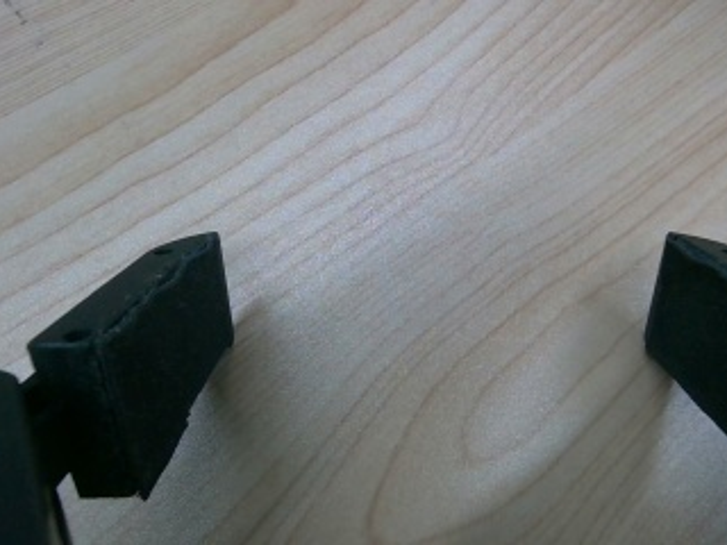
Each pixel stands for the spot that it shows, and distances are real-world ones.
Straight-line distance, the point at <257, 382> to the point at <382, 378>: 24 mm.
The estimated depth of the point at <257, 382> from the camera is 98 mm.
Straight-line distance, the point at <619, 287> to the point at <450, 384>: 42 mm.
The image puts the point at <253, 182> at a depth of 116 mm.
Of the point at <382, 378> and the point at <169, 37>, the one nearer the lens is the point at <382, 378>.
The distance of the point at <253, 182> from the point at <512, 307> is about 64 mm.
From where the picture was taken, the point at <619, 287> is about 100 mm away.
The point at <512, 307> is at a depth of 100 mm.
